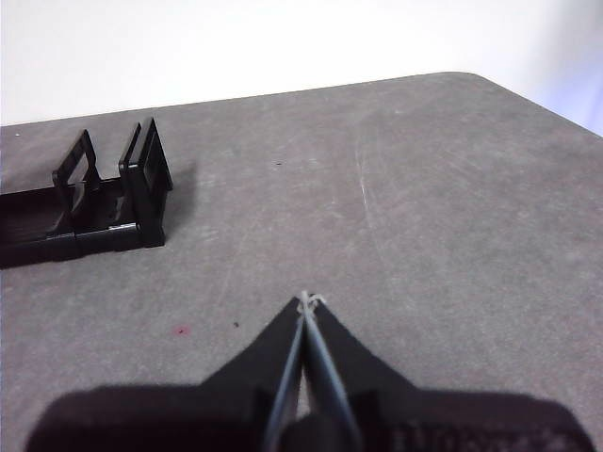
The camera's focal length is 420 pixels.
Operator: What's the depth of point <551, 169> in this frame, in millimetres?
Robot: Depth: 440 mm.
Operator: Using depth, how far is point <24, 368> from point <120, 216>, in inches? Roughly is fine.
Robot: 6 in
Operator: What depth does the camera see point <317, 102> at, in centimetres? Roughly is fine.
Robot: About 69 cm.
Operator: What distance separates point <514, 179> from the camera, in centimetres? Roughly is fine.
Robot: 43 cm or so.
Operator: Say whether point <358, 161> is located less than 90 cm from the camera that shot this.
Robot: yep
